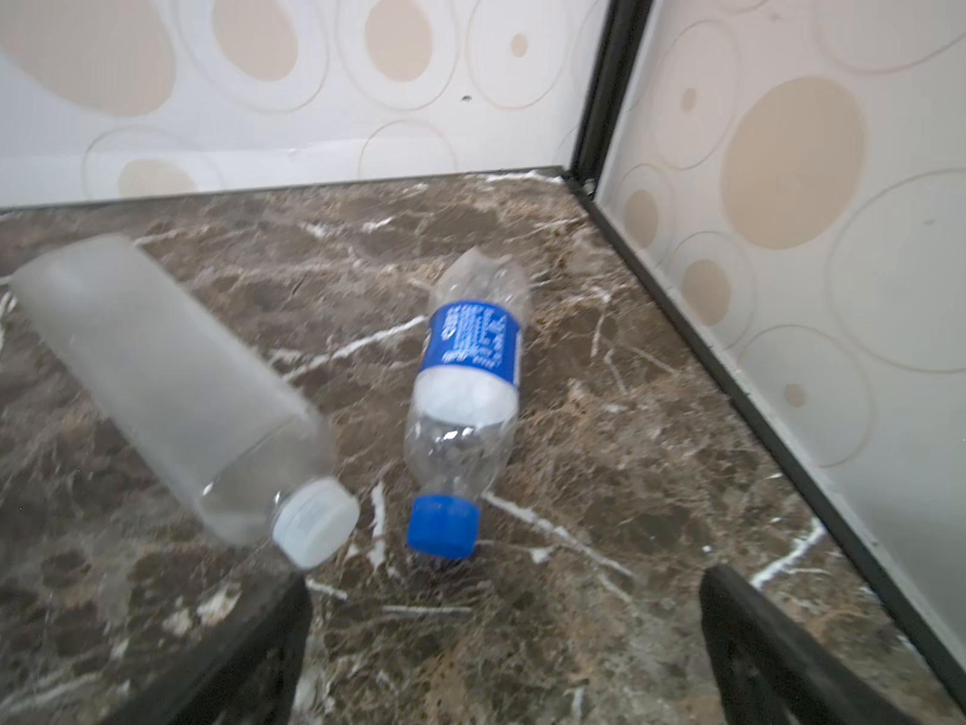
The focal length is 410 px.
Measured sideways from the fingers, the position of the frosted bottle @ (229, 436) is 11 cm left.
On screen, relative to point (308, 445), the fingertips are lower.
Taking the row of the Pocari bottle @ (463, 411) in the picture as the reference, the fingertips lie below it.
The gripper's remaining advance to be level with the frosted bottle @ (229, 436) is 7 cm.
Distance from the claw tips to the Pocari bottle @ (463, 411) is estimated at 10 cm.
